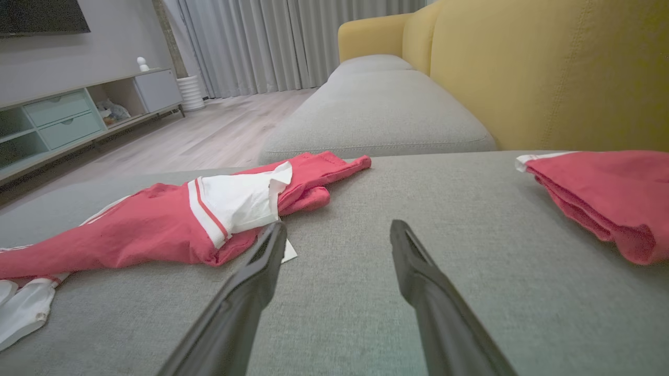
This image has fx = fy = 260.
How far back from the lens is the spot at pixel (102, 61)? A rough figure will do. Tell me briefly.
7 ft or so.
How far back from the lens is the spot at pixel (121, 116)? A rough figure will do. Tell me briefly.
7 ft or so.
How far back from the lens is the spot at pixel (344, 191)? A rough figure will do. Tell me briefly.
1 ft or so.
